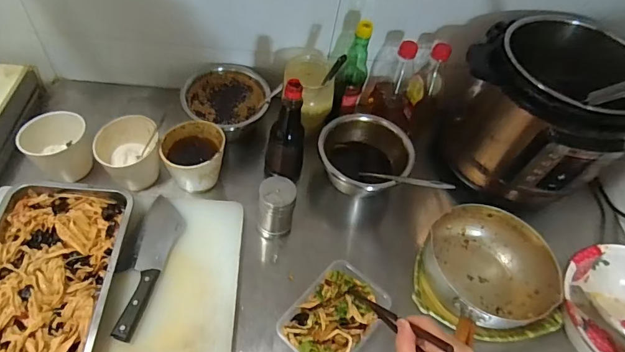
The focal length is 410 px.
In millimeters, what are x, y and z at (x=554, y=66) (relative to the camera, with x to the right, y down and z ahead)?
(402, -182, 756)

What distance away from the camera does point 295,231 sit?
0.907 metres

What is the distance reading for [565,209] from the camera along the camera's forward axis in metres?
0.915

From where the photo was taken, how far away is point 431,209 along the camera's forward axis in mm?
921

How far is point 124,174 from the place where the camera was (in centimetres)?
69.5

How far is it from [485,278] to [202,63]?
27.29 inches

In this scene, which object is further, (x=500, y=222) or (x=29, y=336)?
(x=500, y=222)

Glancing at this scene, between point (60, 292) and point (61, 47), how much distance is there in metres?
0.519

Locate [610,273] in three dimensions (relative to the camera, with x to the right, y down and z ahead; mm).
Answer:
(484, 162, 726)

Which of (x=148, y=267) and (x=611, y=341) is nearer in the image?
(x=148, y=267)

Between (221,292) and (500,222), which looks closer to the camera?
(221,292)

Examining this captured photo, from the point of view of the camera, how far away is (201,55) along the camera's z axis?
87.4cm

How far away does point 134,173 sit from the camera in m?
0.697

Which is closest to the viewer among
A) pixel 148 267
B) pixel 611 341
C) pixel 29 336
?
pixel 29 336

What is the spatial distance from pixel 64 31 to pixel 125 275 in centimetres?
51.8

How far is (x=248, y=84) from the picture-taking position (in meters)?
0.838

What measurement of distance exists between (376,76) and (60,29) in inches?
24.99

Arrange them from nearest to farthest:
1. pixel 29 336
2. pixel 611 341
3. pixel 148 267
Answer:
pixel 29 336
pixel 148 267
pixel 611 341

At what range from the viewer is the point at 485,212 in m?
0.733

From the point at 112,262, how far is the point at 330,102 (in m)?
0.476

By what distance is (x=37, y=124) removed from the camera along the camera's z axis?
67.2 cm

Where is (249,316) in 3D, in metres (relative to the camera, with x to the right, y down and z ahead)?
(-0.102, 0.223, 0.630)

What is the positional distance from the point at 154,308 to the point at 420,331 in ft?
1.245
